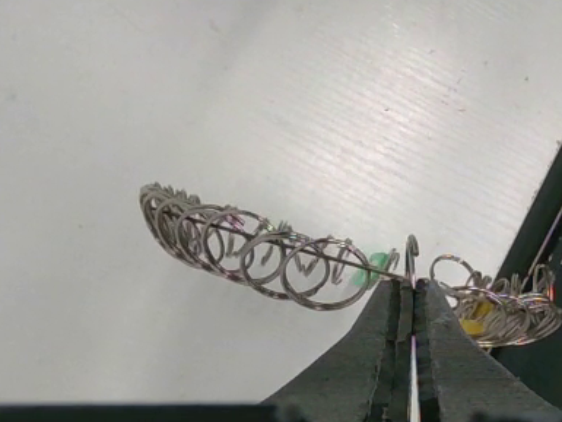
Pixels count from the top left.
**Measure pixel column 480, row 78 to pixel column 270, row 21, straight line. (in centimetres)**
approximately 13.6cm

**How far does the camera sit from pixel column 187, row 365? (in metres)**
approximately 0.397m

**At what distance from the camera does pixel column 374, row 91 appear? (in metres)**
approximately 0.395m

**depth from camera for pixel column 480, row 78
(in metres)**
approximately 0.393m

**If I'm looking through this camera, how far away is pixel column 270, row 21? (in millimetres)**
approximately 399mm

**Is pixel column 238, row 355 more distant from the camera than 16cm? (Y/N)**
Y

